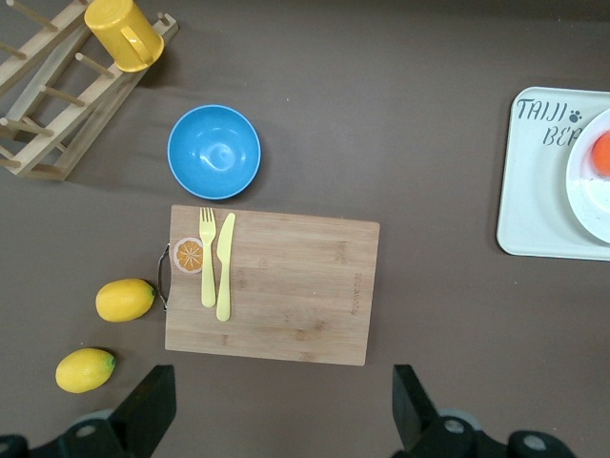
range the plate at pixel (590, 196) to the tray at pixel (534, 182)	9.6 centimeters
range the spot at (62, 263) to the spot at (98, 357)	16.4 centimeters
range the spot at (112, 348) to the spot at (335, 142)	50.1 centimeters
